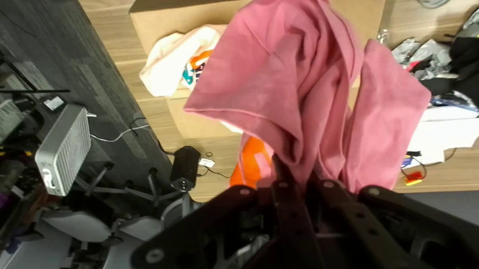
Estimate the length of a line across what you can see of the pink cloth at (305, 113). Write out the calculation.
Physical size: about 8.1 cm
Edge pixels: (278, 155), (355, 36)
Apparent size = sqrt((355 - 278)^2 + (155 - 36)^2) = 142 px
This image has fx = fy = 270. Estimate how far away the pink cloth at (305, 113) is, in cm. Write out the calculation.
Distance from the camera = focal length * physical size / apparent size = 270 * 8.1 / 142 = 15.4 cm
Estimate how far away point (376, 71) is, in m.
0.154
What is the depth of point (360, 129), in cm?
14.5
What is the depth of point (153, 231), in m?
2.547
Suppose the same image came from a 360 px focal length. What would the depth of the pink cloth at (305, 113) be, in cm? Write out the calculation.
Distance from the camera = focal length * physical size / apparent size = 360 * 8.1 / 142 = 20.5 cm
